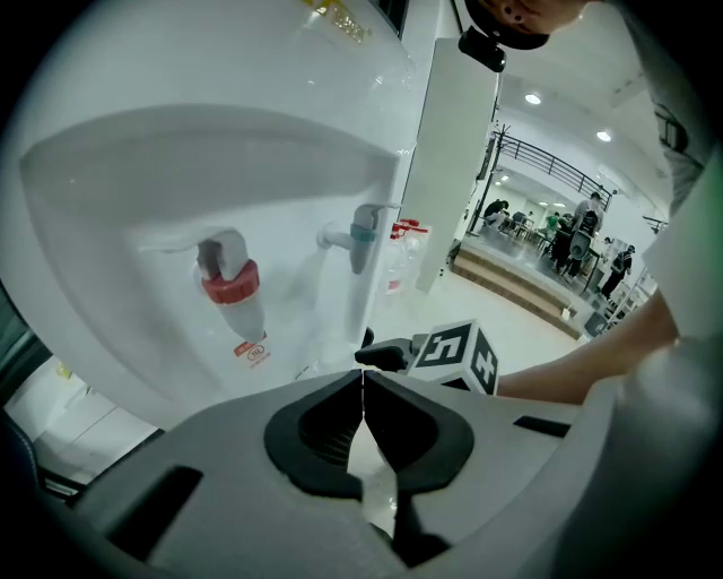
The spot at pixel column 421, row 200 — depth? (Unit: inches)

41.1

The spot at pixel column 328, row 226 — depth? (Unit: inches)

6.4

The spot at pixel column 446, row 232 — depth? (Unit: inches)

41.1

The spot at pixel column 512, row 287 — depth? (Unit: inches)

58.2

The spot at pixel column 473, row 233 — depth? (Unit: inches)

89.5

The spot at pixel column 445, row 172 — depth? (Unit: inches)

34.8

